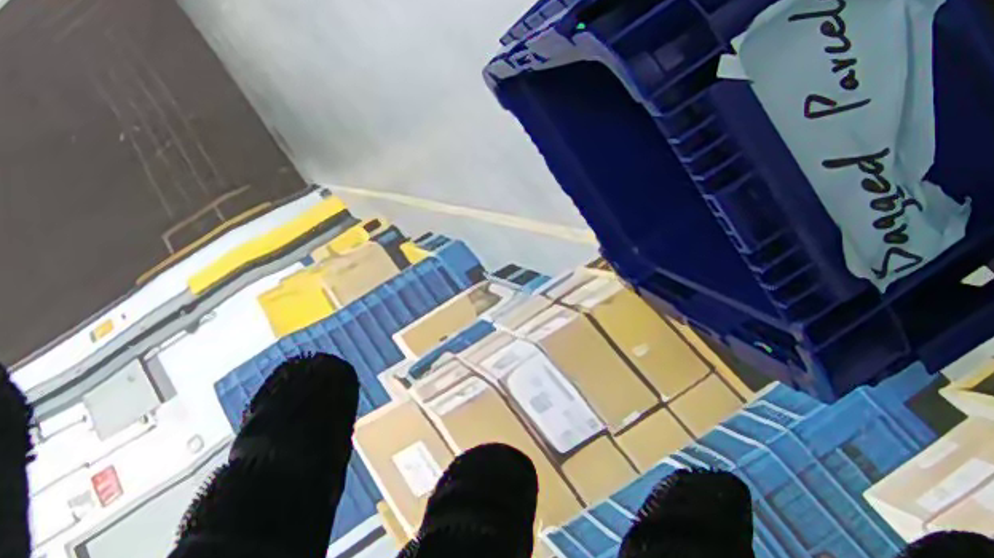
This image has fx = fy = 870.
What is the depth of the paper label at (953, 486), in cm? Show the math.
Actual span ≈ 5.1 cm
Endpoints: (919, 510), (989, 462)
Span in pixels = √((989 − 919)² + (510 − 462)²) = 85 px
Depth = focal length × actual span ÷ span in pixels = 870 × 5.1 ÷ 85 = 52.2 cm
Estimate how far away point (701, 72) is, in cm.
34.5
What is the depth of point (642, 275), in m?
0.585
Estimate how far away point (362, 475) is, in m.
0.585
